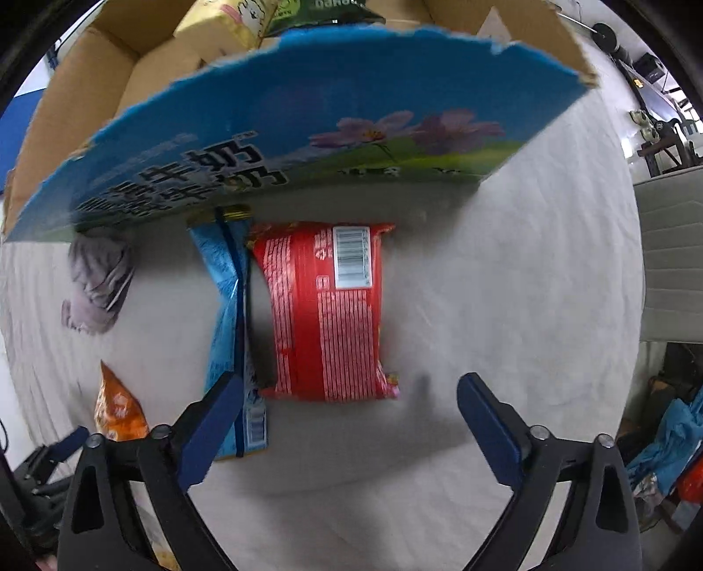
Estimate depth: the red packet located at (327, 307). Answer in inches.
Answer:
4.8 inches
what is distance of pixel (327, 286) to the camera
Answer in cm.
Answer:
12.2 centimetres
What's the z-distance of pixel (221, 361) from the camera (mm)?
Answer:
132 millimetres
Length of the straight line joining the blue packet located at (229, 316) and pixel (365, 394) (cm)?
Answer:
8.1 centimetres
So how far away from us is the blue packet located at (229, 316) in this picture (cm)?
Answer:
13.2 centimetres
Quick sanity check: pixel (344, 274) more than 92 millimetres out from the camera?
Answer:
yes
